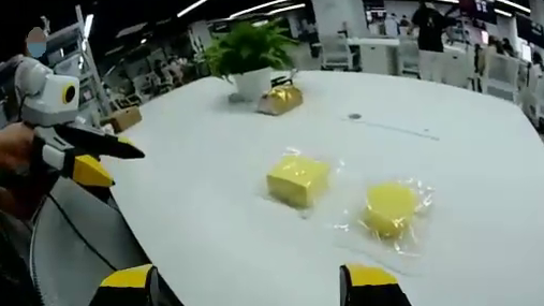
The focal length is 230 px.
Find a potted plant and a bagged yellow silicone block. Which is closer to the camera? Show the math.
Potted plant: at (245, 55), depth ~ 72.5 cm
Bagged yellow silicone block: at (297, 180), depth ~ 34.8 cm
Comparison: 34.8 < 72.5
Closer to the camera: bagged yellow silicone block
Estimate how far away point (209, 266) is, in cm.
29.7
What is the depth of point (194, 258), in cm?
31.4
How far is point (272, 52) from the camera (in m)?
0.788
